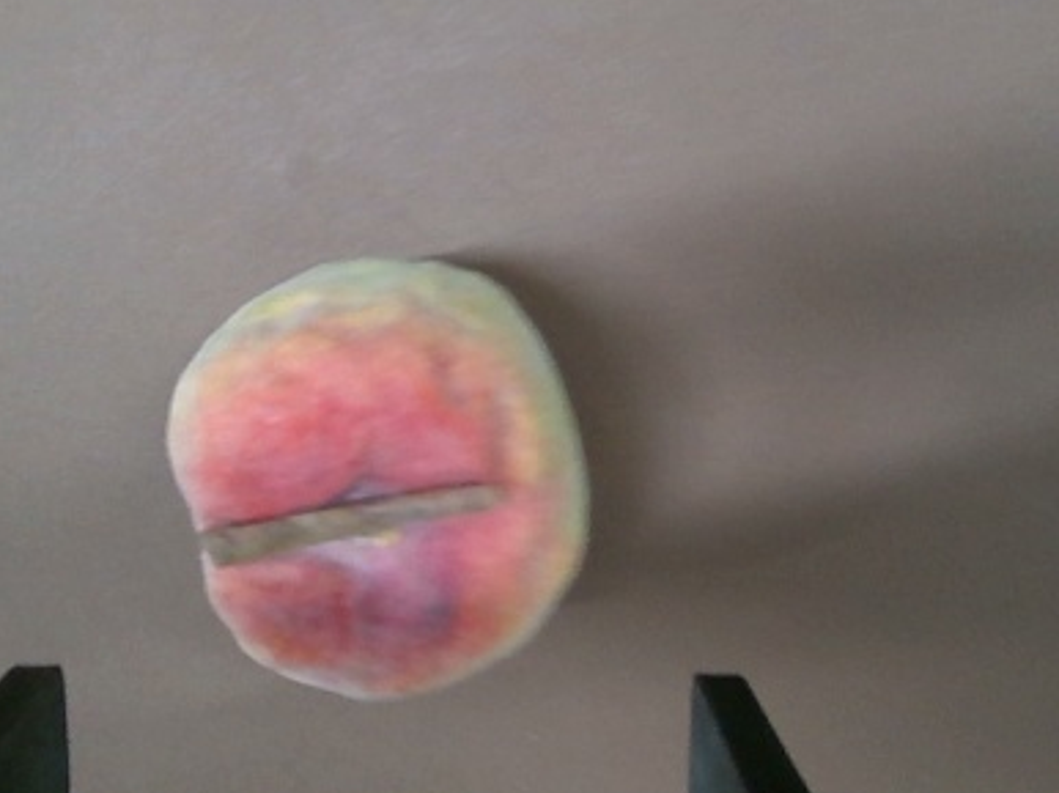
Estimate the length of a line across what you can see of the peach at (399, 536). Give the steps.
True span: about 7.7 cm
Endpoints: (323, 268), (442, 687)
Span in the image = sqrt((442 - 323)^2 + (687 - 268)^2) = 436 px
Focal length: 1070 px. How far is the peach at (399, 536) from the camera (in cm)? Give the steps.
Distance = focal length * true span / span in the image = 1070 * 7.7 / 436 = 18.9 cm
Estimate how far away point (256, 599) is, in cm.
18.3
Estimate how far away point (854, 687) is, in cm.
22.4
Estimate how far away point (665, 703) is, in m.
0.234
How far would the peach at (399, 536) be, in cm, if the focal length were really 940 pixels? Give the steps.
Distance = focal length * true span / span in the image = 940 * 7.7 / 436 = 16.6 cm
